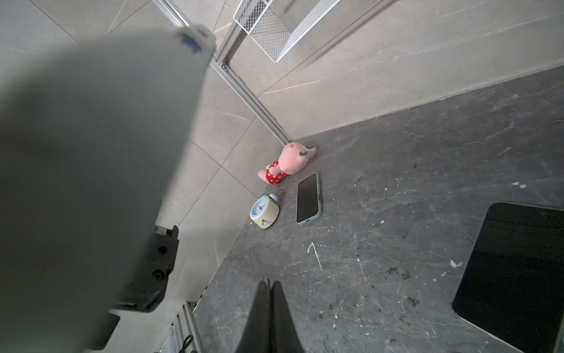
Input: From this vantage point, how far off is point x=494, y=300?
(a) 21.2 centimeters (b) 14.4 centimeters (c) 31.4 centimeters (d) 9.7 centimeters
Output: a
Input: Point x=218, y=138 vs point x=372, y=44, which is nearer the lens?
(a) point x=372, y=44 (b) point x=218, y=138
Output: a
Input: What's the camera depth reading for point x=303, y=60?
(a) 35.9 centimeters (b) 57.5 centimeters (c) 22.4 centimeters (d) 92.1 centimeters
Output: b
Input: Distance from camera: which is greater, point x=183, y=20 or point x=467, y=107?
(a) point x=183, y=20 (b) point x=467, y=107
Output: a
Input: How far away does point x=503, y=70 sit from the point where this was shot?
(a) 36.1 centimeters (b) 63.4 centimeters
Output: a
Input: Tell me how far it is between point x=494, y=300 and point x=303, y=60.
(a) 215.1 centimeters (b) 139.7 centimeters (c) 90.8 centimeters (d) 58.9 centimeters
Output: d
